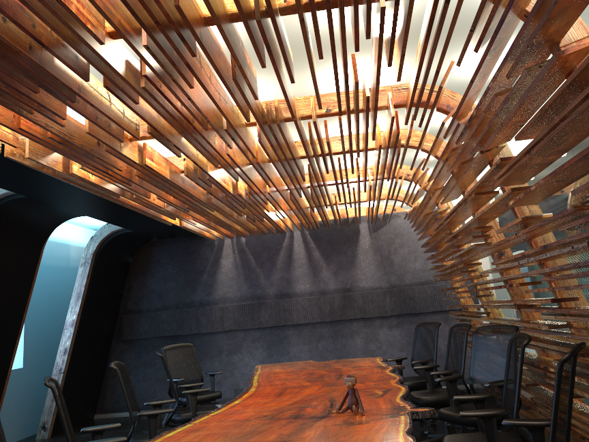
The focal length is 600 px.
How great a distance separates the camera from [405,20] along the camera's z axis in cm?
308

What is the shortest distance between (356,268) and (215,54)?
26.5ft

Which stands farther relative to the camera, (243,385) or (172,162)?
(243,385)

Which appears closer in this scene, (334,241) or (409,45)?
(409,45)

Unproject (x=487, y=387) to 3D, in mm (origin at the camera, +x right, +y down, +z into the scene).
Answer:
(1559, 1326, 5109)

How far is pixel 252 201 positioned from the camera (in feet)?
25.4

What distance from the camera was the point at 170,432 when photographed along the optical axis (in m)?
4.23

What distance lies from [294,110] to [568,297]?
232 centimetres

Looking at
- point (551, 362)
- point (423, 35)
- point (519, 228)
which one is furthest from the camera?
point (551, 362)

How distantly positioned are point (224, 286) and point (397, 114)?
683 cm

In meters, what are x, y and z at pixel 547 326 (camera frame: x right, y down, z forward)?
(1.85, 0.76, 4.57)

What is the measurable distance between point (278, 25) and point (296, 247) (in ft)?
27.5

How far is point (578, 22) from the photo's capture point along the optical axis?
291cm

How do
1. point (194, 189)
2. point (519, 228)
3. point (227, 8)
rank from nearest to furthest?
point (227, 8)
point (519, 228)
point (194, 189)

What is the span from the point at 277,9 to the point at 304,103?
1.97 meters

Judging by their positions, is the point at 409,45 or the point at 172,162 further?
the point at 172,162

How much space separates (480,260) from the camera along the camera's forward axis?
35.4 feet

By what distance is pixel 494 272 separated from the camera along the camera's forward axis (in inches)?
230

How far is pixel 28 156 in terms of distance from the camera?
4806 mm

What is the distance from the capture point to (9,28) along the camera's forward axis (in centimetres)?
284

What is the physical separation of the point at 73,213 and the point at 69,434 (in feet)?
14.1

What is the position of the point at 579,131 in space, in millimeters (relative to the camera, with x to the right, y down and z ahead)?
(1405, -437, 2935)

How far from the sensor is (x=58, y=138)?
14.7 ft
